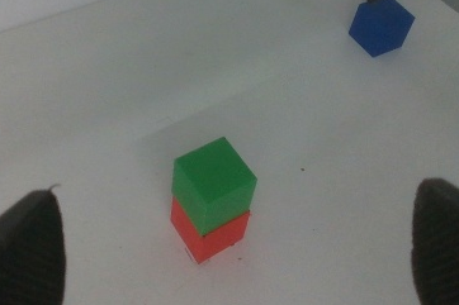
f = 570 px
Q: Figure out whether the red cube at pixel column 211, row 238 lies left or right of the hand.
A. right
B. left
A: B
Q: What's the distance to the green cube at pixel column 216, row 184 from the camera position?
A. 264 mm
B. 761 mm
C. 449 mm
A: C
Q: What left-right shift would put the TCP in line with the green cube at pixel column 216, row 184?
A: 7 mm left.
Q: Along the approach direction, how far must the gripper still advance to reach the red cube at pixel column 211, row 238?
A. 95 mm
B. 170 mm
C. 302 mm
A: C
